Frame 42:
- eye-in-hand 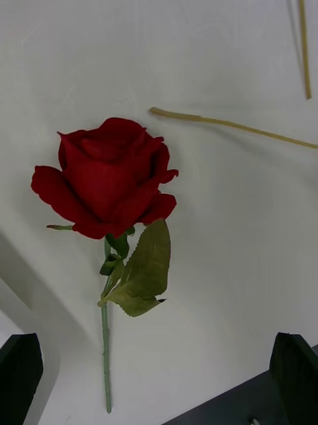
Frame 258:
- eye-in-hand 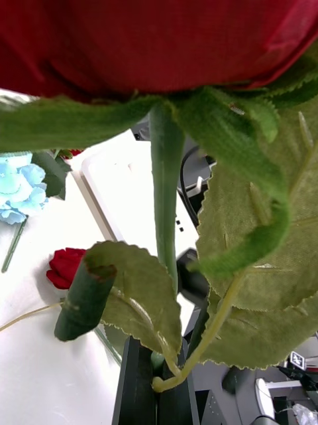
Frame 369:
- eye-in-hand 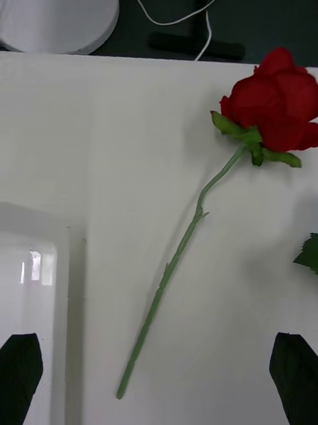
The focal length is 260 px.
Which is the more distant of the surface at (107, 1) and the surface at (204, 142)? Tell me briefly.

That's the surface at (107, 1).

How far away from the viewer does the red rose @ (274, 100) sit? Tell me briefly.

I'd say 20.3 centimeters.

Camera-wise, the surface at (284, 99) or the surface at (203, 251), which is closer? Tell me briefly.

The surface at (284, 99) is the nearer one.

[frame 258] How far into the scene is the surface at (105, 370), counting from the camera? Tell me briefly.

About 46.0 centimeters from the camera.

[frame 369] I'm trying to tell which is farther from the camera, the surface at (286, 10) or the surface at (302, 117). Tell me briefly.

The surface at (286, 10) is more distant.

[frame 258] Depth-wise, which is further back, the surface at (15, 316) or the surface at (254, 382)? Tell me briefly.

It's the surface at (254, 382).

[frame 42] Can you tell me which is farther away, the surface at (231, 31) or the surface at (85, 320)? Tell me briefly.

I think the surface at (85, 320).

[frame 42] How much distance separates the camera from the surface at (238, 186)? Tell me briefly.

It's 23.0 centimeters away.

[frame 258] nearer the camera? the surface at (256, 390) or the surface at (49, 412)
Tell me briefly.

The surface at (49, 412) sits closer.

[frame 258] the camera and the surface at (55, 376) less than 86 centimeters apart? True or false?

true

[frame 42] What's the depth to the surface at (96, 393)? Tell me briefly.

Looks like 28.9 centimeters.

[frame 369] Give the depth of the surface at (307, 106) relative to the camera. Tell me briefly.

20.1 centimeters or so.

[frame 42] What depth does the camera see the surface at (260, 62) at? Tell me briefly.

Somewhere near 19.7 centimeters.

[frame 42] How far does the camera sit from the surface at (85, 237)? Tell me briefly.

The camera is 22.0 centimeters from the surface at (85, 237).

